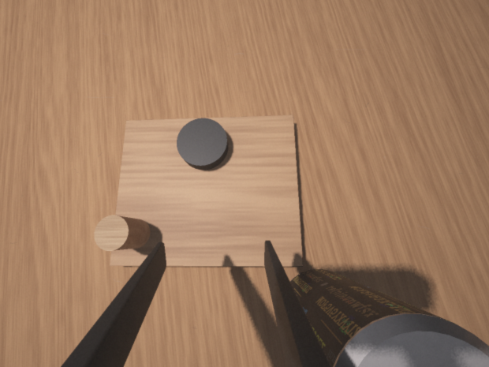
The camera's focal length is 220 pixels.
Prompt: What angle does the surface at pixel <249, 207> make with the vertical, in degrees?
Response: About 90 deg

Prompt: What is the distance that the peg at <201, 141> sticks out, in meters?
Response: About 0.013 m

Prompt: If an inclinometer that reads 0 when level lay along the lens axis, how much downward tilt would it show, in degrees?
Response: About 76 deg

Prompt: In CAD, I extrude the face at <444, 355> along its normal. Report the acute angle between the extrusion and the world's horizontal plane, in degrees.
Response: About 90 deg

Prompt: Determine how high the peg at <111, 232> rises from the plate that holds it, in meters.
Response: About 0.035 m

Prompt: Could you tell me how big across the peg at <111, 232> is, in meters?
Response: About 0.025 m

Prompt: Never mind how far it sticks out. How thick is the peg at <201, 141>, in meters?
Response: About 0.045 m

